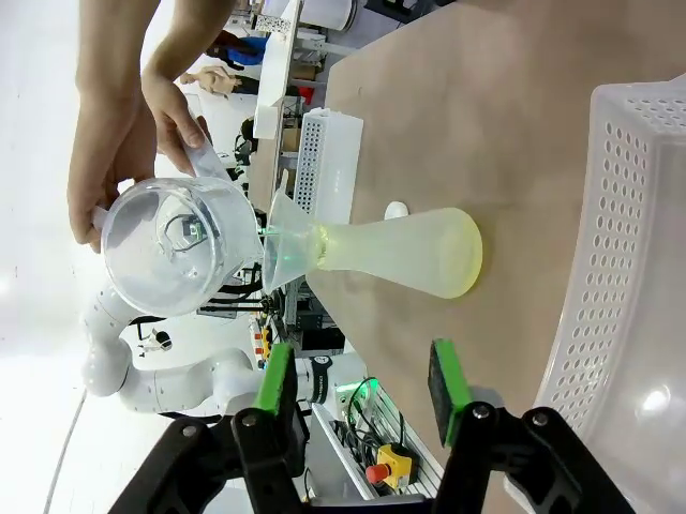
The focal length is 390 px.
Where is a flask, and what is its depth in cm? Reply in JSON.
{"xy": [402, 250], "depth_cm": 37.7}
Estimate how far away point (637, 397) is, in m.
0.216
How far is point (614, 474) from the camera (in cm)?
21.8
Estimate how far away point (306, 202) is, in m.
0.930
